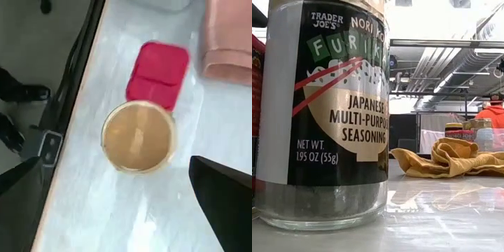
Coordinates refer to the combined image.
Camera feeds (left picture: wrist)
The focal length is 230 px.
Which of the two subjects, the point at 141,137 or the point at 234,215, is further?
the point at 141,137

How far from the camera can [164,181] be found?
28.4 centimetres

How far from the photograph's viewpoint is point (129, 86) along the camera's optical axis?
0.222 metres

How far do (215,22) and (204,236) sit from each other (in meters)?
0.250

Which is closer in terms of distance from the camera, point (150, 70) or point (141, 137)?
point (141, 137)

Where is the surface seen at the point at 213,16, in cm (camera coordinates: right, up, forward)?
(10.4, 13.1, 28.8)

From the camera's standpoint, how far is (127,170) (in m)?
0.180

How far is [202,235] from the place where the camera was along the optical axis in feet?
0.883

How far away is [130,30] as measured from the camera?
0.325 m

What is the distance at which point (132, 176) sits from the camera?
28.9 centimetres

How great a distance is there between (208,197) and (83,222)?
0.230 meters

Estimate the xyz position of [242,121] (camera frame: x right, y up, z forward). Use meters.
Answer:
(0.135, 0.005, 0.286)

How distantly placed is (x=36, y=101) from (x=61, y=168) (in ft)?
2.823

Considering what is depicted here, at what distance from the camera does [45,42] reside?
1171 millimetres

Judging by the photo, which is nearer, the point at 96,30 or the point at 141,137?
the point at 141,137

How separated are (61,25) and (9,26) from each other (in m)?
0.322

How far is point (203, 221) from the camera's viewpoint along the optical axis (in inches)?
10.69
